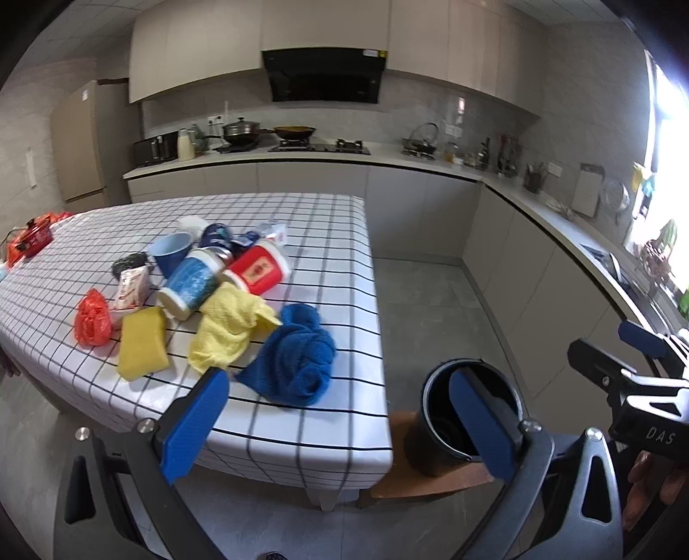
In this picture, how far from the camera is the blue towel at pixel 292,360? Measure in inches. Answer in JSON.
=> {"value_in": 9.5}
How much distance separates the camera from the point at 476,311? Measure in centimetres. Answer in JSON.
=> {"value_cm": 163.5}
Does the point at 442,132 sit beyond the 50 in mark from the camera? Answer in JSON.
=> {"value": true}
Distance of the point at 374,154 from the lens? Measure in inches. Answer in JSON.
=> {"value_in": 64.2}
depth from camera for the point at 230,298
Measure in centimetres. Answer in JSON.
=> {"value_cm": 28.3}
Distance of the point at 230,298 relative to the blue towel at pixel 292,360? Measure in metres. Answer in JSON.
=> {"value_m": 0.106}
